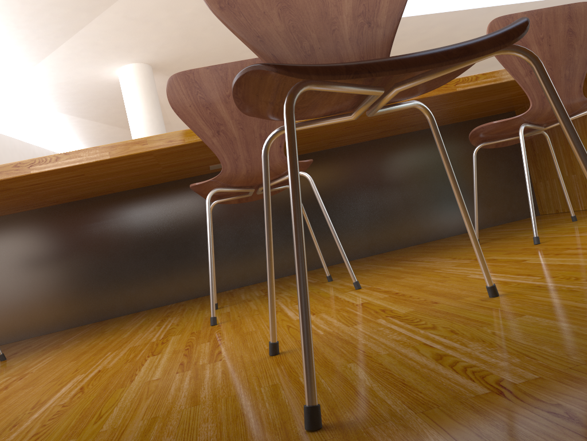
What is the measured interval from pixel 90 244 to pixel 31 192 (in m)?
0.47

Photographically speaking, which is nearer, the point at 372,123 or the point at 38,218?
the point at 372,123

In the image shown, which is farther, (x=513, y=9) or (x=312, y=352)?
(x=513, y=9)

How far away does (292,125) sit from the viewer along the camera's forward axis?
544 millimetres

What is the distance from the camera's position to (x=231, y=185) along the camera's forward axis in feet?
4.80

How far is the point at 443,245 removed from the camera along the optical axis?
2171 millimetres

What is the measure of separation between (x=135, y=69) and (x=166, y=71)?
55 cm

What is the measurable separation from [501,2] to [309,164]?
21.0ft

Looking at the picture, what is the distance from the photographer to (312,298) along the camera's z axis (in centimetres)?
144

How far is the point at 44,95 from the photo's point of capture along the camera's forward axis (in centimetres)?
658

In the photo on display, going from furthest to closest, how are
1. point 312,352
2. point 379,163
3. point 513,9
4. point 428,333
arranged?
point 513,9
point 379,163
point 428,333
point 312,352

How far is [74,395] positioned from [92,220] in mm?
1541

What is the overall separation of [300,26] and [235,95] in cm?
26

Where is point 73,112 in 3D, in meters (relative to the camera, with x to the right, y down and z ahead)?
(-3.22, -1.57, 7.44)

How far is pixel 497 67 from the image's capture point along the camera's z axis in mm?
9597

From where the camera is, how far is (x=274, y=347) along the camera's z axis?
850 millimetres

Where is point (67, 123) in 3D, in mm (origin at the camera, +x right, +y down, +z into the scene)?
(-3497, -1503, 7861)

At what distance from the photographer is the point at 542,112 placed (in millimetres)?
1585

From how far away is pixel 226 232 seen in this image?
2396 mm

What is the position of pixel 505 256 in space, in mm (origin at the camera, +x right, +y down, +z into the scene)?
(582, 100, 1397)

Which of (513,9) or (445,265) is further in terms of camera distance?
(513,9)

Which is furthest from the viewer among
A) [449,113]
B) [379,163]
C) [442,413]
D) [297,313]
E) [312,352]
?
[379,163]

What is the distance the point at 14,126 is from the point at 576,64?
7.23 metres
